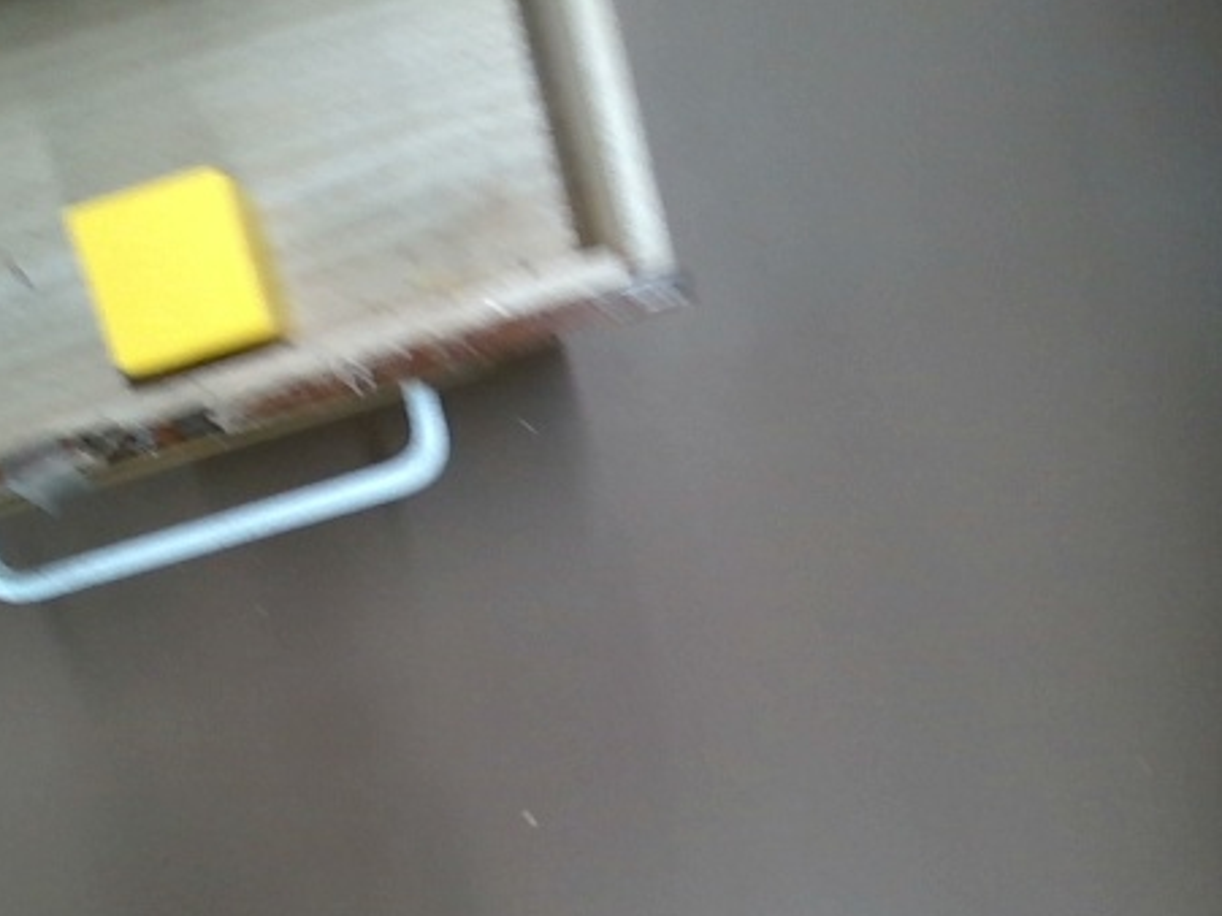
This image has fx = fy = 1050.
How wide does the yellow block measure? Looks like 2.3 inches.
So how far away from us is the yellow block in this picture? Depth: 13.1 inches.
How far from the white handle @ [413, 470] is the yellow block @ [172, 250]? About 4.1 inches apart.
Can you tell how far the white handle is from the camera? It's about 13.6 inches away.
